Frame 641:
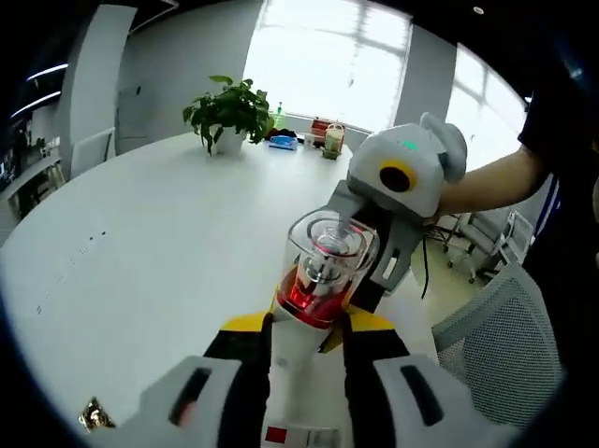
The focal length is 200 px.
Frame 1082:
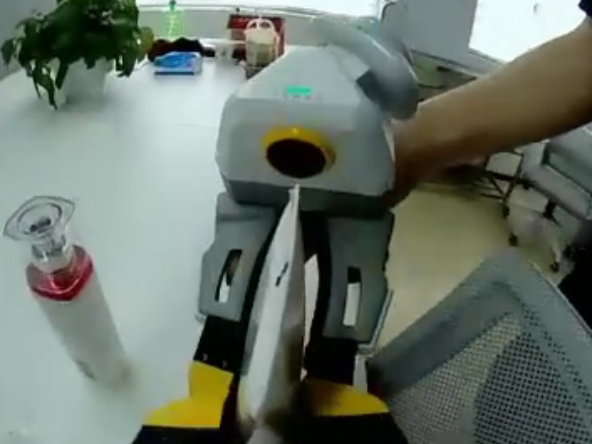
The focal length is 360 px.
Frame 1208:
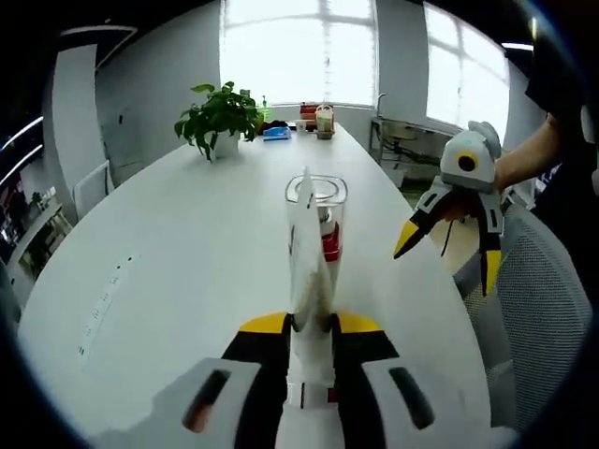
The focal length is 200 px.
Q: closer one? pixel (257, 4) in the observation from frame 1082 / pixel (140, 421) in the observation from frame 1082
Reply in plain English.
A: Of pixel (257, 4) in the observation from frame 1082 and pixel (140, 421) in the observation from frame 1082, the shallower in depth is pixel (140, 421) in the observation from frame 1082.
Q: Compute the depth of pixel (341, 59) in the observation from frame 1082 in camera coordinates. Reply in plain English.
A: The camera sees pixel (341, 59) in the observation from frame 1082 at a depth of 13.8 centimeters.
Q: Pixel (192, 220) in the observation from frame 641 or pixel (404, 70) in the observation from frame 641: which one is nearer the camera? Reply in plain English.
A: Comparing how far pixel (192, 220) in the observation from frame 641 and pixel (404, 70) in the observation from frame 641 are from the camera, the nearer is pixel (192, 220) in the observation from frame 641.
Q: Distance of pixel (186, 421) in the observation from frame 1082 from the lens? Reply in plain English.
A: From where the picture was taken, pixel (186, 421) in the observation from frame 1082 is about 8.1 centimeters away.
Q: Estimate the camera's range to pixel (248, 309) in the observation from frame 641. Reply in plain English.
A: Seen from the camera, pixel (248, 309) in the observation from frame 641 lies at a depth of 21.9 centimeters.
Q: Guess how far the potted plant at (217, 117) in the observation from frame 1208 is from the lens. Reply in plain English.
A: Measured from the camera, the potted plant at (217, 117) in the observation from frame 1208 is 59.7 centimeters away.
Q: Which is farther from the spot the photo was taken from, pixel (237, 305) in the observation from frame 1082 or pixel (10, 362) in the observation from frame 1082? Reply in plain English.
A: Between pixel (237, 305) in the observation from frame 1082 and pixel (10, 362) in the observation from frame 1082, the greater distance from the camera belongs to pixel (10, 362) in the observation from frame 1082.
